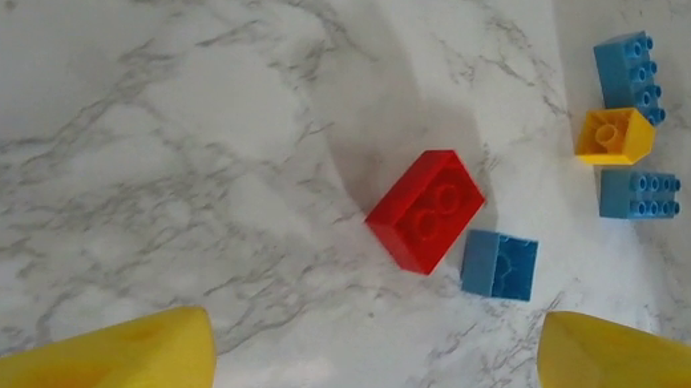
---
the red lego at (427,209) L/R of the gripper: right
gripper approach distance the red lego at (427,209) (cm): 12.2
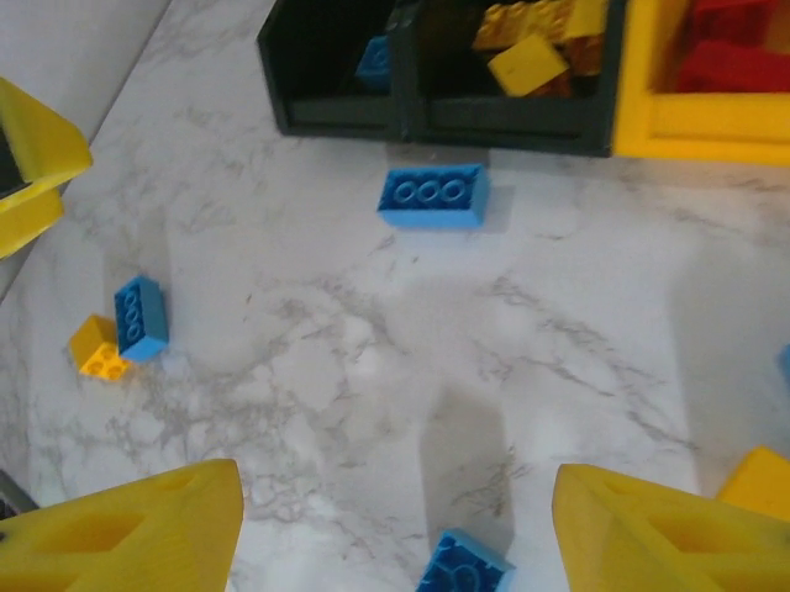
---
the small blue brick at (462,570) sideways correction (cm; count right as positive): 2.9
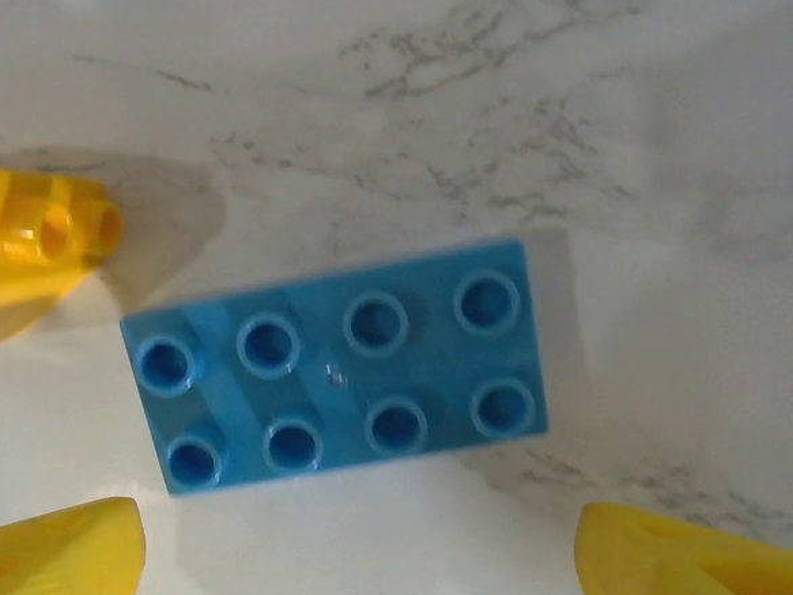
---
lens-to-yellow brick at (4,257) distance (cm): 7.2
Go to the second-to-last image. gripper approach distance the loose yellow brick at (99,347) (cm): 25.0
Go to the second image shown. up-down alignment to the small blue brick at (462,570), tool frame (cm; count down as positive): 13.2
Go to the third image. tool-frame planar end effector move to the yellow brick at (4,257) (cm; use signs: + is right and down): [-4.8, -5.0]
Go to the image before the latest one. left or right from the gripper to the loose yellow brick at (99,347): left
